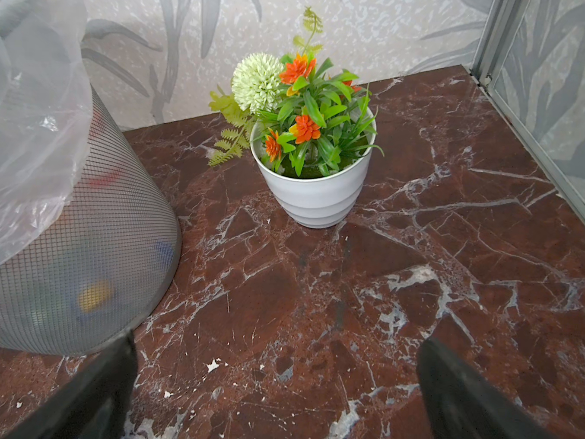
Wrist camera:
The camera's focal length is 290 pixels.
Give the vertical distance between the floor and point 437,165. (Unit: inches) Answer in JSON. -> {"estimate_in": 0}
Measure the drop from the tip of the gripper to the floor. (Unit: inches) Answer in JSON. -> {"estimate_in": 9}
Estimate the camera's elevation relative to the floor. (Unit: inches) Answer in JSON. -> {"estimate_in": 13}
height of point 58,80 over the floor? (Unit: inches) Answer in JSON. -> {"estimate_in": 10}
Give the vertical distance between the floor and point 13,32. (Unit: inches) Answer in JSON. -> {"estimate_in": 11}
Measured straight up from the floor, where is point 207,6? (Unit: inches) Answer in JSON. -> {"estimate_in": 6}
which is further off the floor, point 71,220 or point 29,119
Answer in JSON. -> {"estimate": "point 29,119"}
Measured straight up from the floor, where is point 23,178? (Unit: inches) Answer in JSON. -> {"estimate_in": 9}
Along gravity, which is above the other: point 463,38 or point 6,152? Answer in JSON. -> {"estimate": "point 6,152"}
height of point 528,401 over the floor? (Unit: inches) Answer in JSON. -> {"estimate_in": 0}
